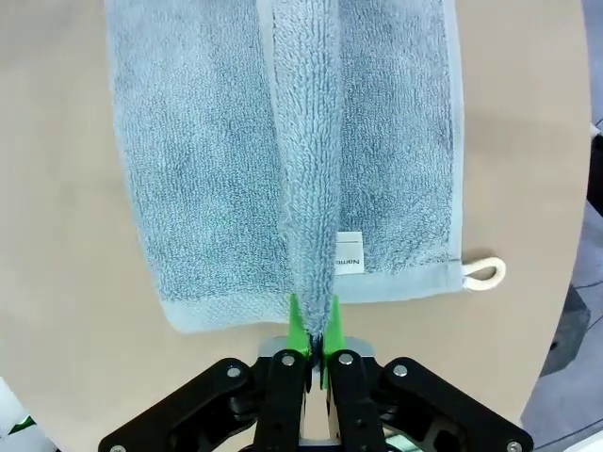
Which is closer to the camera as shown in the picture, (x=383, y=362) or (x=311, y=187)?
(x=311, y=187)

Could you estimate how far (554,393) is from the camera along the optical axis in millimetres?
1469

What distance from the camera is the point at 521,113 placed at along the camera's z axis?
14.7 cm

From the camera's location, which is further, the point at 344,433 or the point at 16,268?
the point at 16,268

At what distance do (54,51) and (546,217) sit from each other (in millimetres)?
311

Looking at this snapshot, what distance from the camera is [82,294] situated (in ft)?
0.683

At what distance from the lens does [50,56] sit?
14.4 cm

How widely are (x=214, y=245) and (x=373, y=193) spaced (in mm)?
90

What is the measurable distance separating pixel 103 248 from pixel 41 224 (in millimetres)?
56

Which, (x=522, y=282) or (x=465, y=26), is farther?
(x=522, y=282)

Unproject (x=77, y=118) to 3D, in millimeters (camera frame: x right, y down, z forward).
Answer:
(-130, -66, 159)

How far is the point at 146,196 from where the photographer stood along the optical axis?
6.92 inches

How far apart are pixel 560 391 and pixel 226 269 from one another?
88.13 inches

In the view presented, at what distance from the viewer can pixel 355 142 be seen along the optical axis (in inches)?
6.20

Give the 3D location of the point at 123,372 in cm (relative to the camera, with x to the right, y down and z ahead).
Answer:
(-14.7, 11.5, 23.8)

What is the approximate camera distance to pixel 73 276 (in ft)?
0.665

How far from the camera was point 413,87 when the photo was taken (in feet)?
0.481

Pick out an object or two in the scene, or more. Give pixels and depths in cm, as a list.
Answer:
- white label [348,252]: 18.0 cm
